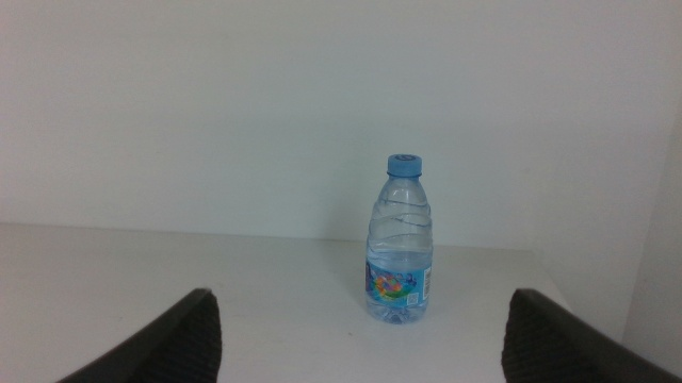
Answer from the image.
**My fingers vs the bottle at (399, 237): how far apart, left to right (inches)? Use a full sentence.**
Relative to the jaws, the side-to-side position of the bottle at (399, 237) is 1.9 in right.

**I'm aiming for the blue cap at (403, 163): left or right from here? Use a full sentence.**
Aligning the TCP with the blue cap at (403, 163) requires a shift to the right.

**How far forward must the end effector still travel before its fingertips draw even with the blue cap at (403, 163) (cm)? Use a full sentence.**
Ignoring sideways offset, the blue cap at (403, 163) is ahead of the fingertips along the approach axis by 32.0 cm.

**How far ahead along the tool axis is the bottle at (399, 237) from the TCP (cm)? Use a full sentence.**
In the gripper's forward direction, the gap from the tips to the bottle at (399, 237) measures 31.4 cm.

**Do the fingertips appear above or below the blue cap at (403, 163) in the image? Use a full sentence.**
The fingertips appear below the blue cap at (403, 163) in the image.

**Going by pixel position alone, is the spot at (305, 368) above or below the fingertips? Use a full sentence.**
The spot at (305, 368) appears below the fingertips in the picture.

